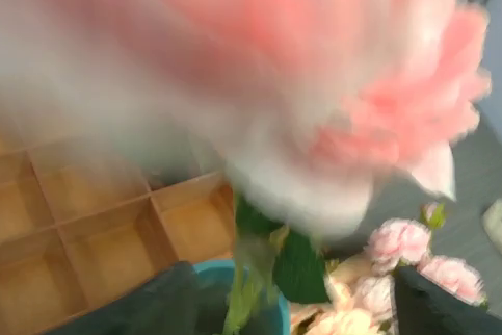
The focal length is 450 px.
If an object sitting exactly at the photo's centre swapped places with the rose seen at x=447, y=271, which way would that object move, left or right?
right

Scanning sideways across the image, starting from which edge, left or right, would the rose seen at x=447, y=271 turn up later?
left

